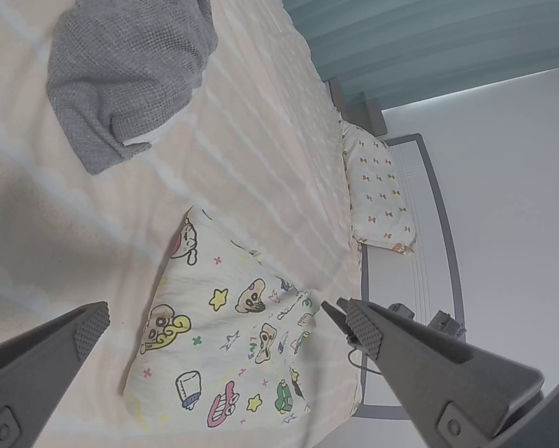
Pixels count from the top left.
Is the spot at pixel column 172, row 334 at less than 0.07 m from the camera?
No
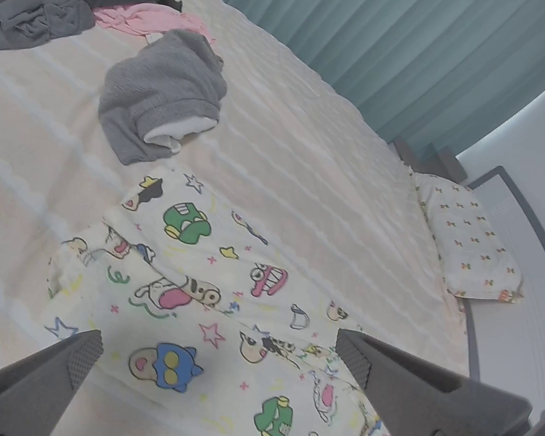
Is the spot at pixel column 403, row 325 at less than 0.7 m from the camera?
Yes
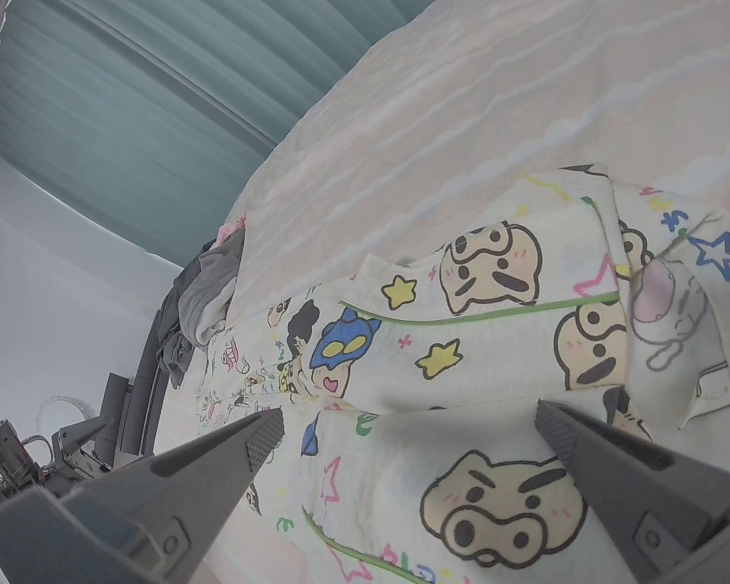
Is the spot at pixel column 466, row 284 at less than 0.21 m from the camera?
Yes
